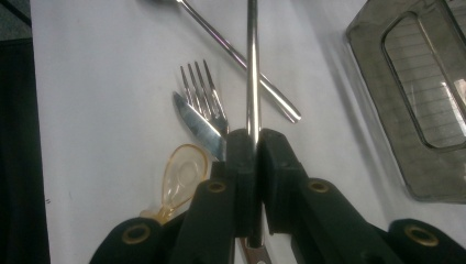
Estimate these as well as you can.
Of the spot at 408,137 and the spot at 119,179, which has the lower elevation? The spot at 119,179.
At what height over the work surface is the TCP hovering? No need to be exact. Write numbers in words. Sixty-one millimetres.
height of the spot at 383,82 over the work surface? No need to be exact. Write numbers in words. Twenty millimetres.
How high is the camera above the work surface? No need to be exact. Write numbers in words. One hundred seventy-one millimetres.
